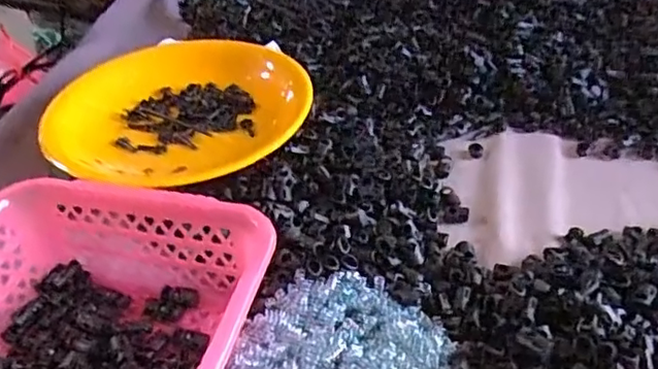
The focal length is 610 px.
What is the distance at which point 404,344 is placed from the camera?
38.5 centimetres

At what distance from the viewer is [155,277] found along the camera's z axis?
0.460 m

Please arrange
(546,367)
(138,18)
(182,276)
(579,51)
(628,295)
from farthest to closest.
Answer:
(138,18) > (579,51) > (182,276) > (628,295) > (546,367)

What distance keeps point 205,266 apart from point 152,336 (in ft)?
0.198

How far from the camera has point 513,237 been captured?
470 millimetres

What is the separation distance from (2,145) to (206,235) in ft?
1.135

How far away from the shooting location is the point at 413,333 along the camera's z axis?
391 millimetres

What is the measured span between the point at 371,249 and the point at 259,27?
36.4cm

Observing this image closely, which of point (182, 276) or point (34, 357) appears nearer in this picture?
point (34, 357)

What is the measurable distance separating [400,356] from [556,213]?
0.195m

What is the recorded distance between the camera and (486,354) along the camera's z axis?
369 millimetres

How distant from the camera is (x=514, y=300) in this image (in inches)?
15.48

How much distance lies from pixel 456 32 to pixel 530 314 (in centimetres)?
34.6

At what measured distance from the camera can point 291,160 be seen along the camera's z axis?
0.507m

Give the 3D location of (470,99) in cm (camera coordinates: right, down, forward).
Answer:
(13.6, -8.2, 58.8)

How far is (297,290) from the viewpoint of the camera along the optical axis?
0.423 meters

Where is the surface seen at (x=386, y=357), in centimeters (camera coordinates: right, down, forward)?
(3.5, 10.7, 37.9)

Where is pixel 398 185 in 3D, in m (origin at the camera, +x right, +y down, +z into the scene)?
(0.057, 0.000, 0.500)

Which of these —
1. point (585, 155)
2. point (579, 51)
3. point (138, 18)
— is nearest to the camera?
point (585, 155)

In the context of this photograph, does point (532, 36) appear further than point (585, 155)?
Yes

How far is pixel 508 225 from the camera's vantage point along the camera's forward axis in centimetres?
48.1

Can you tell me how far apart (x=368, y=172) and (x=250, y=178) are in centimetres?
9.8

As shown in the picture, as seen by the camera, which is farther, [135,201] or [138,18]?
[138,18]
